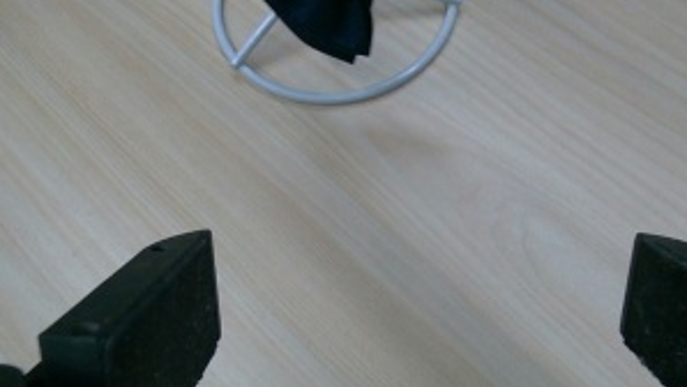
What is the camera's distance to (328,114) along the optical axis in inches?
10.33

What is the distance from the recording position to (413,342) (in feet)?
0.716

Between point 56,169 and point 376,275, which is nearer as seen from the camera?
point 376,275

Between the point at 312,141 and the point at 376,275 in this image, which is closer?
the point at 376,275

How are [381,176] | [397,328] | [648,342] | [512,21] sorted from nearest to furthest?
[648,342] → [397,328] → [381,176] → [512,21]

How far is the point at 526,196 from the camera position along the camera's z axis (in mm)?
233

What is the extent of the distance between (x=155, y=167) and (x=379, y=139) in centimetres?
11.5

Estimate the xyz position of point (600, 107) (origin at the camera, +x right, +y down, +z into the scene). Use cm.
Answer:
(12.8, -4.3, 24.5)

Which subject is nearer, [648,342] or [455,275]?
[648,342]

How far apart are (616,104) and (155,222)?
0.237m

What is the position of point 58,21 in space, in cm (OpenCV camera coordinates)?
(-16.5, -10.0, 30.9)

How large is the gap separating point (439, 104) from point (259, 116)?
0.093 m

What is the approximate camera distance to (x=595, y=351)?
207 millimetres

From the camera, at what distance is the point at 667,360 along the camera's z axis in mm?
80

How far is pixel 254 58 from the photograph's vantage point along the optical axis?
28.1 centimetres

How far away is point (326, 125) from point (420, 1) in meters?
0.089

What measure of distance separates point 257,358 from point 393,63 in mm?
163

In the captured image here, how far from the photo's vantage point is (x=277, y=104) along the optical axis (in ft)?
0.879

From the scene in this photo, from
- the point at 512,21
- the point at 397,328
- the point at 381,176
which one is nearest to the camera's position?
the point at 397,328

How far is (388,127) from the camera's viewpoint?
0.255 metres

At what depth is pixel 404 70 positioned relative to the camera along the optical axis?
261 millimetres

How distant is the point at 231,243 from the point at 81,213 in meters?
0.081

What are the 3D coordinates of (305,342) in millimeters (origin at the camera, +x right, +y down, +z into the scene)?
(-17, 67, 225)
